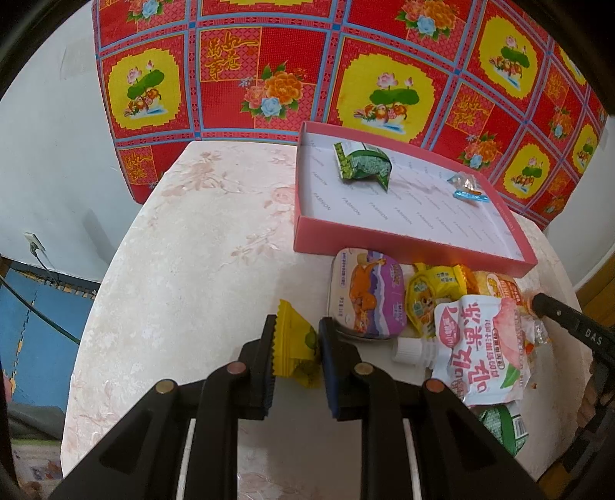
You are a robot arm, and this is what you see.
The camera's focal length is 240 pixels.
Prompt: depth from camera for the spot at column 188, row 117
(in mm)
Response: I'd estimate 225 millimetres.

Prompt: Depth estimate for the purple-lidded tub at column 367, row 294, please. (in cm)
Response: 13.1 centimetres, roughly.

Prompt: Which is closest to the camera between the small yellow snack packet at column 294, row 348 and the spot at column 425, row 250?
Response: The small yellow snack packet at column 294, row 348 is nearer the lens.

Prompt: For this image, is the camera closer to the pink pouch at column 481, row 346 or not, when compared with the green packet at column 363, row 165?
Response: yes

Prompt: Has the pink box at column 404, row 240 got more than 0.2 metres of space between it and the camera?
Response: no

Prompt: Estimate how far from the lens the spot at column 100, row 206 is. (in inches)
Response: The spot at column 100, row 206 sits about 13.2 inches away.

